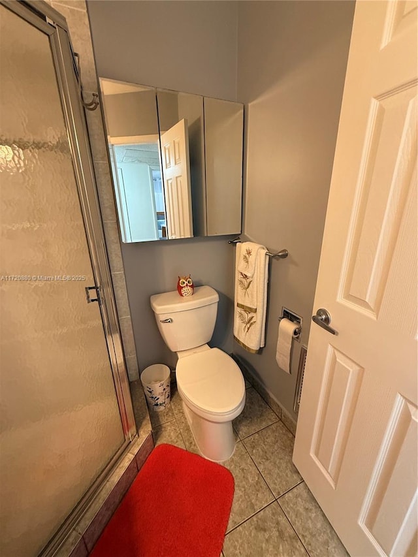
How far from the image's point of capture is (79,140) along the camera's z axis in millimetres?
900

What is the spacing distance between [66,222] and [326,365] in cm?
114

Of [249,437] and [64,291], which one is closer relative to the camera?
[64,291]

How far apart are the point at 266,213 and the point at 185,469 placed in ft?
4.77

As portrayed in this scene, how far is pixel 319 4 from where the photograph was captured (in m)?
0.83

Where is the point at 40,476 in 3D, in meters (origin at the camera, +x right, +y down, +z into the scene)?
(-0.62, 0.73, 0.85)

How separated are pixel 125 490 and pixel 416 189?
1.65 meters

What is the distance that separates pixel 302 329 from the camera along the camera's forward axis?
45.8 inches

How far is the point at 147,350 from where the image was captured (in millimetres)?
1630

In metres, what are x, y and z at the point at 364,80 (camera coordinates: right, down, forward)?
(0.41, -0.52, 0.61)

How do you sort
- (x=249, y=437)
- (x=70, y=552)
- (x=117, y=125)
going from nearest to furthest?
(x=70, y=552) → (x=117, y=125) → (x=249, y=437)

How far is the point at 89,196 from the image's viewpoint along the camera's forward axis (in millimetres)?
953

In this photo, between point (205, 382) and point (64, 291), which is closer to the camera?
point (64, 291)

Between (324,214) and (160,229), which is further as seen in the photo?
(160,229)

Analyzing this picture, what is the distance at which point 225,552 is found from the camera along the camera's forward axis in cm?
94

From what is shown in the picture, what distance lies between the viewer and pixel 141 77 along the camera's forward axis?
1.17m

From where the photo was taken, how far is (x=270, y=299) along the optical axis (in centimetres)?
136

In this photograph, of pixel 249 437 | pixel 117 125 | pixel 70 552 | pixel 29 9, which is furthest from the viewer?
pixel 249 437

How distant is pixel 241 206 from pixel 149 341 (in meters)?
1.11

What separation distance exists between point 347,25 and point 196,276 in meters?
1.29

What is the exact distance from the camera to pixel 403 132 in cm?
54

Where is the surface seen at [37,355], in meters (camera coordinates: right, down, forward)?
(-0.63, 0.28, 0.85)

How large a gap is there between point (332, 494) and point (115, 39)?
7.27ft
